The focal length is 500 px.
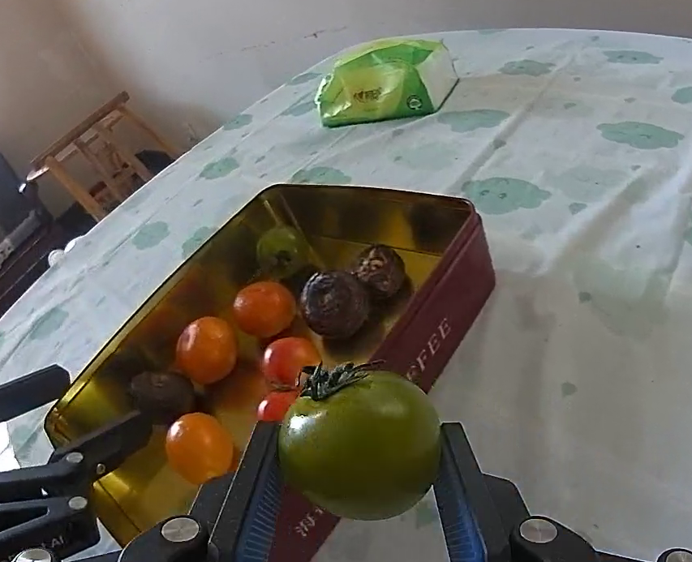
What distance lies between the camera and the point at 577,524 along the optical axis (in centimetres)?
16.1

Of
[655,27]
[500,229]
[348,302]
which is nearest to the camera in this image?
[348,302]

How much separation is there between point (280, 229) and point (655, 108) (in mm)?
329

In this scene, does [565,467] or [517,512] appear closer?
[517,512]

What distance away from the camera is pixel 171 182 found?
61.5 cm

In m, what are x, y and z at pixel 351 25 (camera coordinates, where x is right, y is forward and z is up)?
(0.011, 1.093, 0.616)

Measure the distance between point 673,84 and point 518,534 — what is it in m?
0.47

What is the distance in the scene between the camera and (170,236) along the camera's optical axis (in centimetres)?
48.8

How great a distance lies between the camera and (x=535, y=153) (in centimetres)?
35.7

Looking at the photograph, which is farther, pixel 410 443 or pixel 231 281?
pixel 231 281

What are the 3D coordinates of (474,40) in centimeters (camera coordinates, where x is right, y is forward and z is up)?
(17.4, 61.2, 33.1)

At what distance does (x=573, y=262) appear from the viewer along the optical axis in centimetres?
26.2

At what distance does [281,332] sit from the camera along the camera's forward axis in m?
0.31

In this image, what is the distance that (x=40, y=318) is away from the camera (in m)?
0.48

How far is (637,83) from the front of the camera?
38.9 centimetres

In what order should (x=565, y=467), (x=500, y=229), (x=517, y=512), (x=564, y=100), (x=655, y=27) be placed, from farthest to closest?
(x=655, y=27), (x=564, y=100), (x=500, y=229), (x=565, y=467), (x=517, y=512)

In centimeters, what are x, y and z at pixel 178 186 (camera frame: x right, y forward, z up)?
(-20.8, 59.1, 11.9)

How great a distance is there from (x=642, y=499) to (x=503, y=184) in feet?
0.80

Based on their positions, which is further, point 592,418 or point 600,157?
point 600,157

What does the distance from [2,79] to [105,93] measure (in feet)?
2.18

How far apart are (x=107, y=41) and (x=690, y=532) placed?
2.74 m

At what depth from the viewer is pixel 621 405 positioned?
19.0 centimetres

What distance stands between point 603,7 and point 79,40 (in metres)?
2.79
